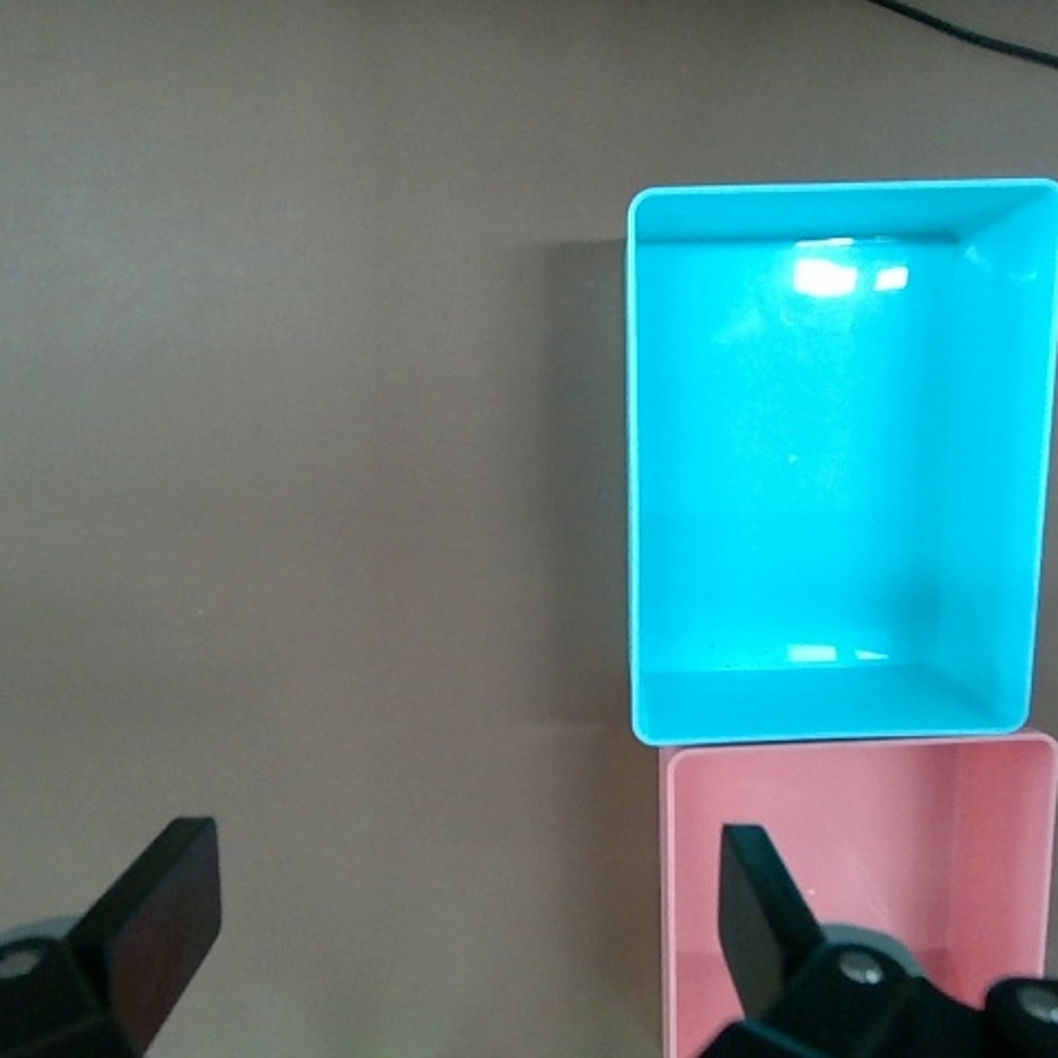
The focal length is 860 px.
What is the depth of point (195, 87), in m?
0.537
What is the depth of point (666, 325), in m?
0.565
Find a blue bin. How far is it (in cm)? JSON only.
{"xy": [845, 342], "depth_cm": 56.8}
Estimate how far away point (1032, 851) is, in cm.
54.4
